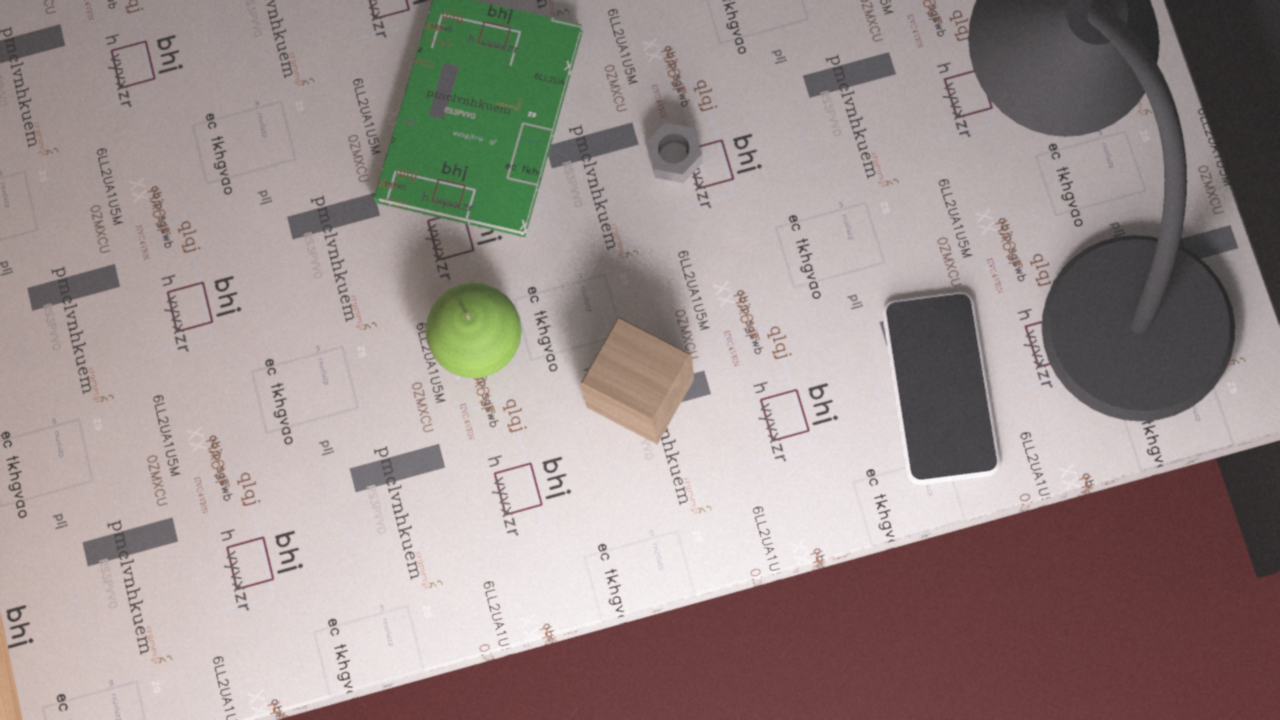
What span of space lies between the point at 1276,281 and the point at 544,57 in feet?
2.287

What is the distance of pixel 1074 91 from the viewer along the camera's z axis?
5.490ft

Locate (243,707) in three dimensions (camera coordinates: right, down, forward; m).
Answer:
(-0.291, 0.255, 1.884)

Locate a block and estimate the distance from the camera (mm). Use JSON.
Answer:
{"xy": [637, 380], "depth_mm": 1859}

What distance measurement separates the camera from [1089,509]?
103.58 inches

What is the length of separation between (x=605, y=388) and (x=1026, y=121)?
0.366 m

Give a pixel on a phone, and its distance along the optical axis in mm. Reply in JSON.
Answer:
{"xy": [941, 388], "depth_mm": 1914}

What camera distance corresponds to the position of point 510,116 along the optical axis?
6.495 ft

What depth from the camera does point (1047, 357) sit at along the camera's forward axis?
1.918 meters

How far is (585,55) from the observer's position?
2006 mm

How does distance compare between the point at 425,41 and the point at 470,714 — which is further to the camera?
the point at 470,714

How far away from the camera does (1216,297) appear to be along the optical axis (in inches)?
75.27

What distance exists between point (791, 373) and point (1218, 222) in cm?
34.4

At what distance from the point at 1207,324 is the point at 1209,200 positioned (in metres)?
0.105

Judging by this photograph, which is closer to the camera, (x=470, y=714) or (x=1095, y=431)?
(x=1095, y=431)

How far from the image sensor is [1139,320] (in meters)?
1.880

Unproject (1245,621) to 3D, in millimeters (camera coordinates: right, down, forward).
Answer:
(612, 264, 2593)

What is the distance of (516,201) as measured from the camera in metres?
1.961
